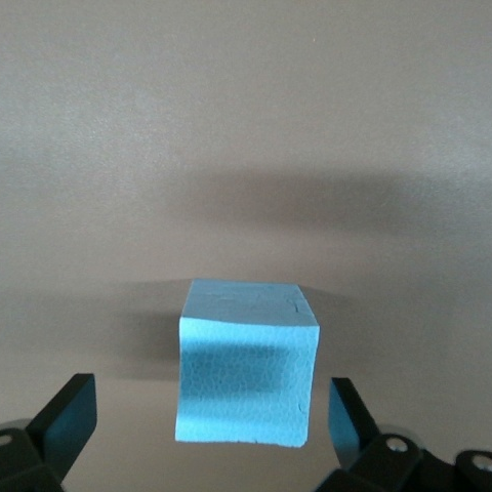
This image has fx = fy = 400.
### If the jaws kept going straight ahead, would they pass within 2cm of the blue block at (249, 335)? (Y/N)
N.

